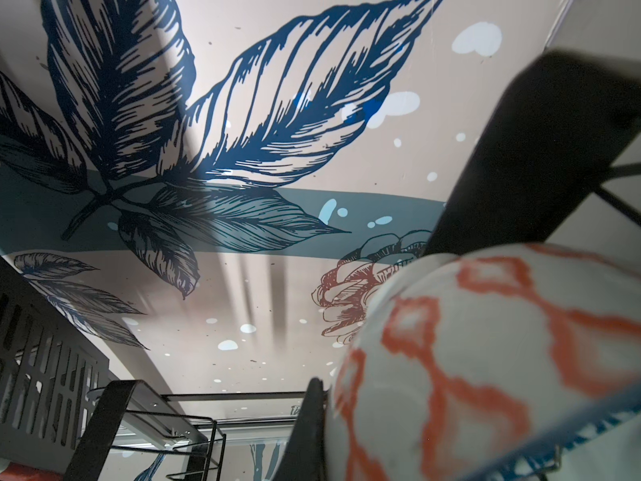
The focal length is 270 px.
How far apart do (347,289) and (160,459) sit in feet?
2.073

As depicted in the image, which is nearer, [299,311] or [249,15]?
[249,15]

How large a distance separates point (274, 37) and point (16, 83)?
0.174 meters

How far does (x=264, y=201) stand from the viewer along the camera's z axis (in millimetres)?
251

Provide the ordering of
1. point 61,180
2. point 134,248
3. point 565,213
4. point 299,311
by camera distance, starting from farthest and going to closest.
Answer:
point 299,311 > point 134,248 > point 61,180 > point 565,213

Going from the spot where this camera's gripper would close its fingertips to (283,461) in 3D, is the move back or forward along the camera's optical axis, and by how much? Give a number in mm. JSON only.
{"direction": "back", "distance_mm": 33}

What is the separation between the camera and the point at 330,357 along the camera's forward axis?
1.524 ft

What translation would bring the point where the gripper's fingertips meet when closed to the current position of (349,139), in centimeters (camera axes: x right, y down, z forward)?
(1.9, -12.3, 11.5)

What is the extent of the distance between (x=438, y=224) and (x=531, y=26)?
14.4 cm

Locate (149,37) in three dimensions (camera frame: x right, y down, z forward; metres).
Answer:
(-0.104, -0.116, 0.169)

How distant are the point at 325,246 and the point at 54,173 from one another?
0.238 metres

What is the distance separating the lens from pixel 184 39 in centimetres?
17.0

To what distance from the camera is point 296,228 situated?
27.3 centimetres

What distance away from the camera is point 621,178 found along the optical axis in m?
0.086

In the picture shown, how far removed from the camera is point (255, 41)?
16.9cm

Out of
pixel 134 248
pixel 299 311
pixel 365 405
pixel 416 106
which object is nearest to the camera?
pixel 365 405

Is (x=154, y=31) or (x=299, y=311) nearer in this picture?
(x=154, y=31)

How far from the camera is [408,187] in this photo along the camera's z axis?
0.235 metres

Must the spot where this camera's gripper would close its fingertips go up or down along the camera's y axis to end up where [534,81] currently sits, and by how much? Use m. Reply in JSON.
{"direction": "up", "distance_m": 0.088}

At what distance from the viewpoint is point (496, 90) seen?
177mm

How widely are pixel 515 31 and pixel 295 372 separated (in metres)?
0.516

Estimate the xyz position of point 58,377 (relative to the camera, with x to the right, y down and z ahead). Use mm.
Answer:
(-235, 115, 258)

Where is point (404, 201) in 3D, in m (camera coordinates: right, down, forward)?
(0.078, -0.034, 0.244)

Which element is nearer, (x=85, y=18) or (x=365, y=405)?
(x=365, y=405)

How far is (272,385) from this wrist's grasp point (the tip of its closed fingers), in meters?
0.508

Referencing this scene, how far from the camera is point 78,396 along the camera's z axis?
0.914 feet

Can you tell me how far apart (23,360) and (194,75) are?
0.244 meters
